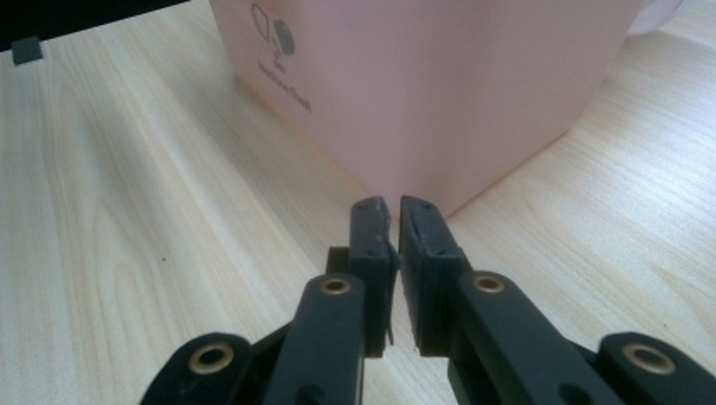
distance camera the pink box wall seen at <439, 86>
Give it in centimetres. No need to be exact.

12 centimetres

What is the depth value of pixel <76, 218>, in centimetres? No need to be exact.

19 centimetres

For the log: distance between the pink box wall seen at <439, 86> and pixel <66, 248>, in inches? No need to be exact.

7 inches

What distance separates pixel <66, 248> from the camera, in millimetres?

179 millimetres

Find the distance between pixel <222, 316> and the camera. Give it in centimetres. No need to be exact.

15 centimetres

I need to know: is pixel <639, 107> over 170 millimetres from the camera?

yep

